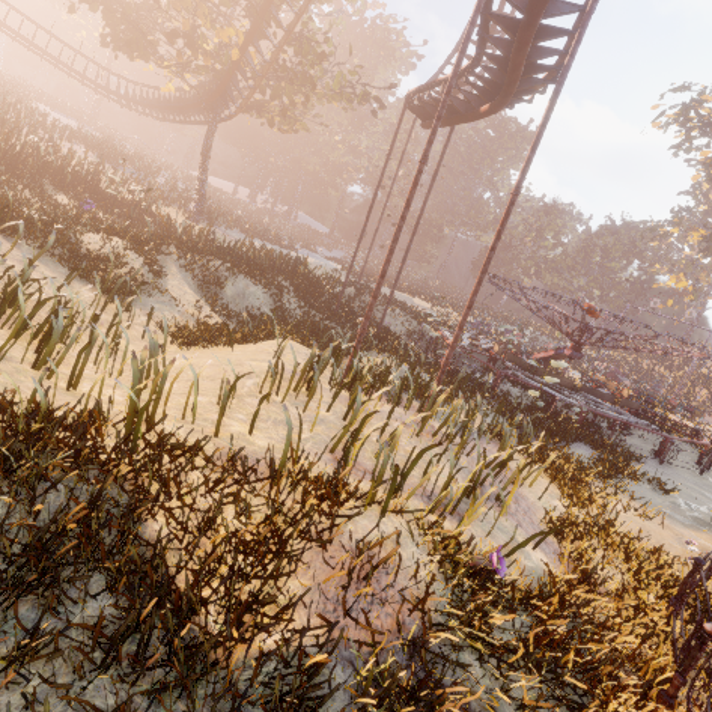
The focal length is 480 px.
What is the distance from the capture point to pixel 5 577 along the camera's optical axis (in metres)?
3.55

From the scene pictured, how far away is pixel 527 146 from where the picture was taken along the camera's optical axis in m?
74.6

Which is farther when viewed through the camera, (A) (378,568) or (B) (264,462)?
(B) (264,462)

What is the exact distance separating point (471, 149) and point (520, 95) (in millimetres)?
64269

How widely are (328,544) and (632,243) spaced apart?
77.0 metres

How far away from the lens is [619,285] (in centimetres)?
6988

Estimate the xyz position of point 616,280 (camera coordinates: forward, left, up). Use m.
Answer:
(77.45, -40.90, 11.77)

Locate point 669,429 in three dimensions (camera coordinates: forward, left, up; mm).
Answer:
(22292, -14154, -3377)

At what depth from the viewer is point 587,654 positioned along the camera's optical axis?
6.12 meters

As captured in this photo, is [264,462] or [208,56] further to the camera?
[208,56]

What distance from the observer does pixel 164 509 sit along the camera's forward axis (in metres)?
4.54

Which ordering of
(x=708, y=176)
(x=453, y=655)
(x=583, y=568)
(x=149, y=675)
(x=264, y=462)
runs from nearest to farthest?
(x=149, y=675), (x=453, y=655), (x=264, y=462), (x=583, y=568), (x=708, y=176)

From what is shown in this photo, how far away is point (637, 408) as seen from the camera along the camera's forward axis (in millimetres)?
20664

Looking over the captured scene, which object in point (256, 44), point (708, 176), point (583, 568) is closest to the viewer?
point (583, 568)

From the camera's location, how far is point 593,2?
379 inches

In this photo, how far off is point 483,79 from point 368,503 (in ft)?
44.3

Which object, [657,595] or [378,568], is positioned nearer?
[378,568]

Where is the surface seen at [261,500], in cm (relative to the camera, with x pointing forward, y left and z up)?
(512, 103, -156)

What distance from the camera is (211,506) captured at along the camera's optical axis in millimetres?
4520

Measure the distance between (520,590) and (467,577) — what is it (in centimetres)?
114

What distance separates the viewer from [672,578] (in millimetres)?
8519

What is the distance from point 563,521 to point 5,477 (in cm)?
857

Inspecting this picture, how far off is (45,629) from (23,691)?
0.57 metres
